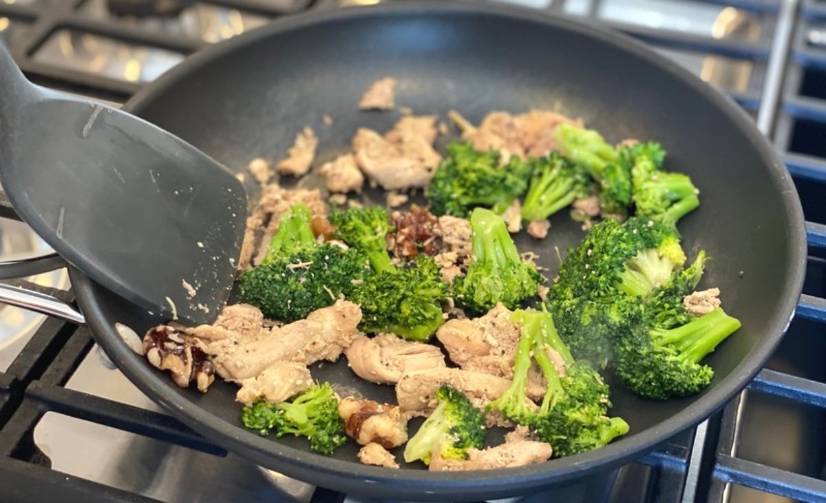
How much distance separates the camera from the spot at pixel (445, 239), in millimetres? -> 507 millimetres
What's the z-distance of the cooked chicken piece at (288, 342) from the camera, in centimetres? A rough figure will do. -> 46 centimetres
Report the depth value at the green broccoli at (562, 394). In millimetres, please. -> 438 millimetres
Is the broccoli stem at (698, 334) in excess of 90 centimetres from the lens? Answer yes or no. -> no
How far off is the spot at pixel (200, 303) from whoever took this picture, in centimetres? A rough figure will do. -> 46 centimetres
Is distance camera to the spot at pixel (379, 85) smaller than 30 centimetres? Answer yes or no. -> no
